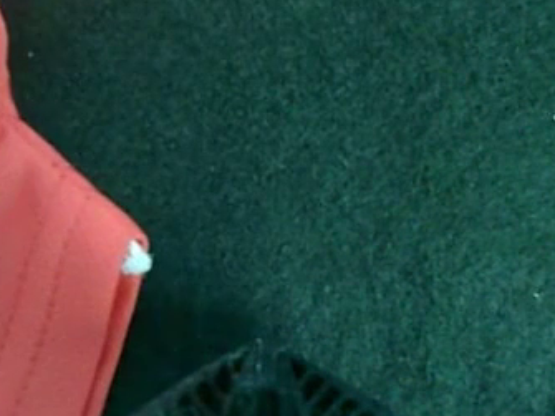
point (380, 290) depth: 6 in.
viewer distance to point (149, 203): 6 in.
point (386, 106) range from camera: 6 in.
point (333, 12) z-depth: 6 in.
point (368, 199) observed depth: 6 in.
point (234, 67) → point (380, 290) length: 2 in.
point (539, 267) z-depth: 6 in.
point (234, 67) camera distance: 6 in.
